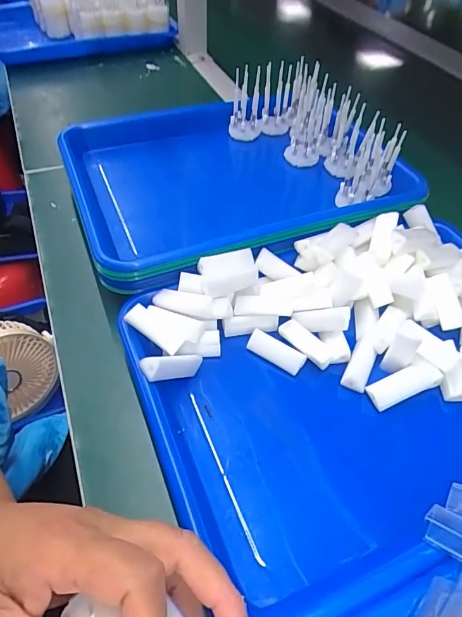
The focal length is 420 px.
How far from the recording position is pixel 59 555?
16.0cm

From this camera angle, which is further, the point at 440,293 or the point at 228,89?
the point at 228,89

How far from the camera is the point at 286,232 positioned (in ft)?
1.212

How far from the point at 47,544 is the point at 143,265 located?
0.212 meters

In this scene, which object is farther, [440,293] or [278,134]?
[278,134]

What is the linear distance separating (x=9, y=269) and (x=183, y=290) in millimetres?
673

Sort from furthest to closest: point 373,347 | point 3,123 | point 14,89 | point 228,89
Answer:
point 3,123 → point 228,89 → point 14,89 → point 373,347

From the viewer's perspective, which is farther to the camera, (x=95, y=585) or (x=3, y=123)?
(x=3, y=123)

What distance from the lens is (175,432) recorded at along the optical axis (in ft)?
0.972

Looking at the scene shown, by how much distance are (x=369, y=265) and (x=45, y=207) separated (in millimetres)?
343

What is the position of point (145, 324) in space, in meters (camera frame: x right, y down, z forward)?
(-0.064, 0.012, 0.317)

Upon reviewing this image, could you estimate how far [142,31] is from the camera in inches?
27.78

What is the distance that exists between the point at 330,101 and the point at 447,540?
0.441 metres

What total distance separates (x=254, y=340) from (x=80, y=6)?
2.273 feet

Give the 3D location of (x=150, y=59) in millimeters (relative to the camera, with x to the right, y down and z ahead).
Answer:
(-131, -408, 694)

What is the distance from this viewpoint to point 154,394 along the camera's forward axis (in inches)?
11.58

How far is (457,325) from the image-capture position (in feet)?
1.124

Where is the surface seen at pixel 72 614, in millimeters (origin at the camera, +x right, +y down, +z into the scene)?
(-64, 123, 170)

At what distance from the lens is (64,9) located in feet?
2.292

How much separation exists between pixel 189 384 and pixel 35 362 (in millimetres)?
384

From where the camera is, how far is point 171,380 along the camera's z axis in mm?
306

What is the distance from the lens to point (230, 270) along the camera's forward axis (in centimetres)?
33.7

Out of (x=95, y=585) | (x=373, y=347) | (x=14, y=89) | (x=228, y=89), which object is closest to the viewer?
(x=95, y=585)
